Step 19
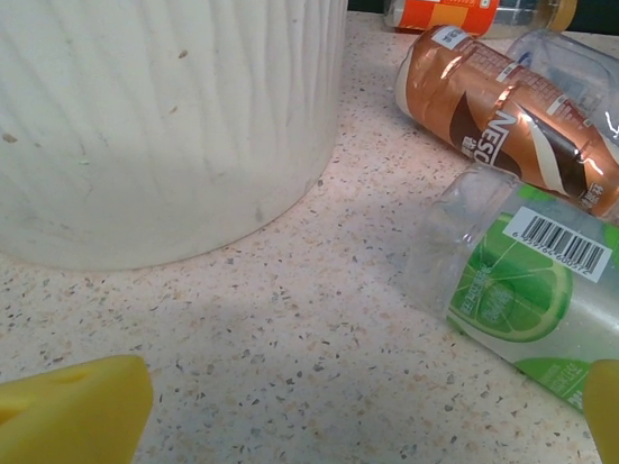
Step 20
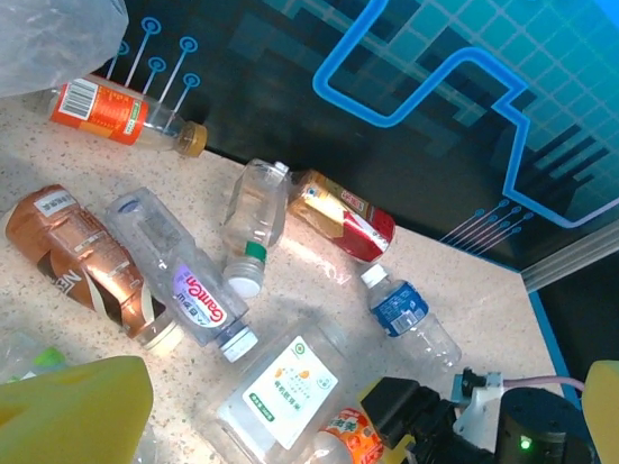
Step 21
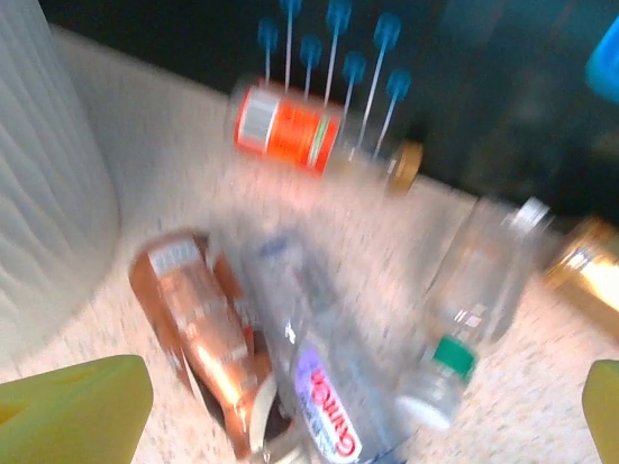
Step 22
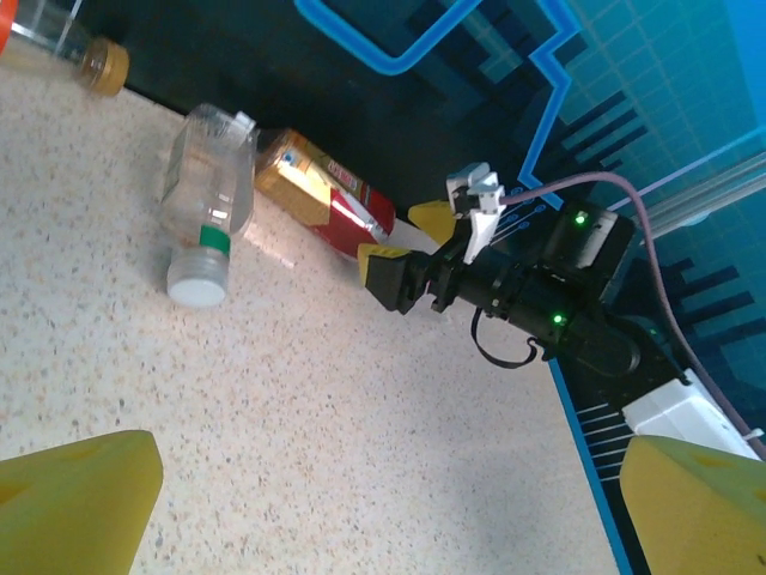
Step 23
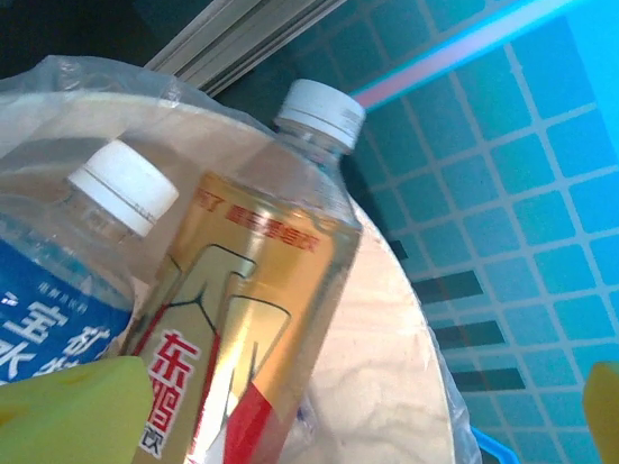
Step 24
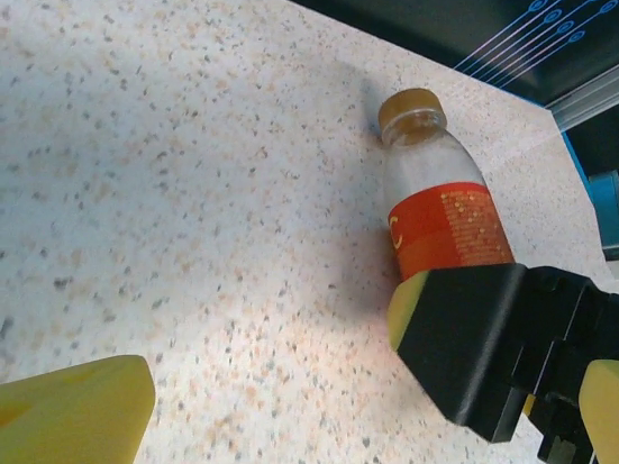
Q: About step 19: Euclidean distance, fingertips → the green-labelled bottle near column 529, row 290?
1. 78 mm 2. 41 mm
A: 1.
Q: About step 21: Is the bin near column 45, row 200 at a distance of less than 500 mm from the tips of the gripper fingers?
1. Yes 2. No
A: 1.
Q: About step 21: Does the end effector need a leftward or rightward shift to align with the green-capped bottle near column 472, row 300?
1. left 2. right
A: 2.
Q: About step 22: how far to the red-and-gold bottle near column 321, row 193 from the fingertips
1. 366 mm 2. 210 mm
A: 1.
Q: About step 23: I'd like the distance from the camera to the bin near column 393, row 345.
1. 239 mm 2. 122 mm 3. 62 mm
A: 1.
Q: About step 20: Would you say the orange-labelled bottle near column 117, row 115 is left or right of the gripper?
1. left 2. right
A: 1.
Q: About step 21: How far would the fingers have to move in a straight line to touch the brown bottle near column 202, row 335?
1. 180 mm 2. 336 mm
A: 1.
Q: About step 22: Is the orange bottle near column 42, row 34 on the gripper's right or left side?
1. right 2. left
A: 2.
